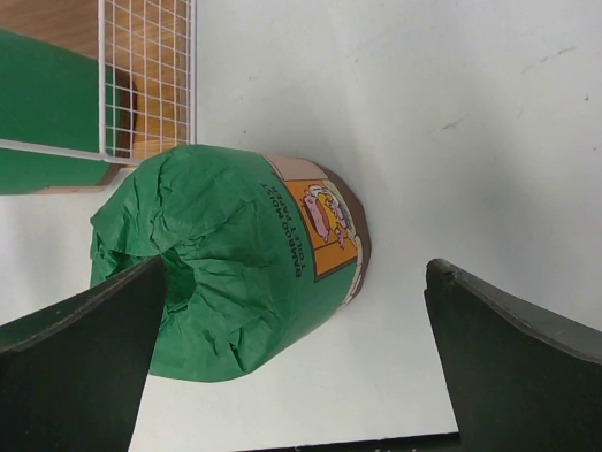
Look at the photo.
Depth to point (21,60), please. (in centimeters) About 27.6 cm.
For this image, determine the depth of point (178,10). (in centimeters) That's 33.6 cm.
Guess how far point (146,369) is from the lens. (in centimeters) Maybe 13.7 cm.
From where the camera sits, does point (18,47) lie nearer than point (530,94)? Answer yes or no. no
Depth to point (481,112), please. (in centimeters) Looks like 24.2 cm.
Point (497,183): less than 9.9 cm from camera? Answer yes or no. no
